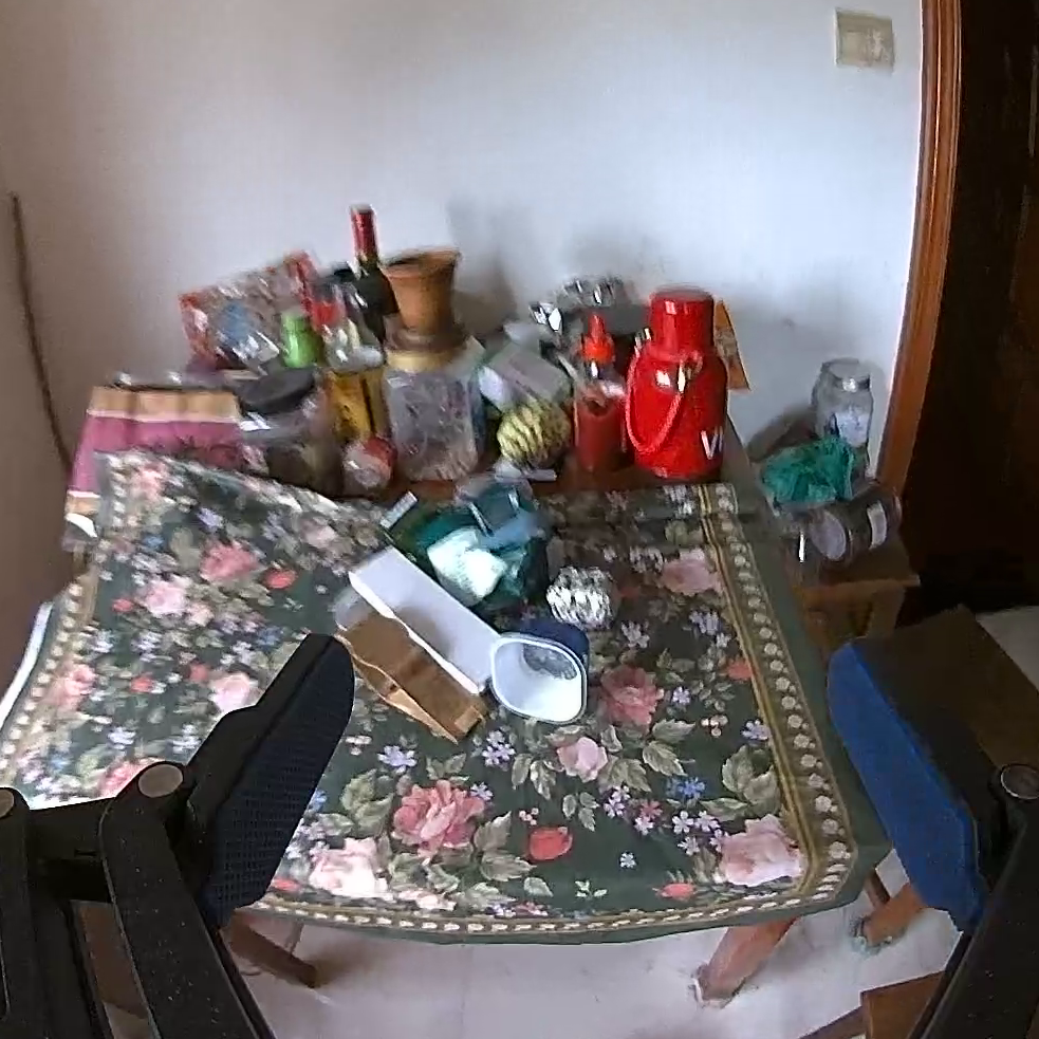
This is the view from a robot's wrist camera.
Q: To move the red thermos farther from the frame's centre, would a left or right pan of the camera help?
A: Left
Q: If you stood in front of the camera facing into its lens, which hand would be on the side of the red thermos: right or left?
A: Left
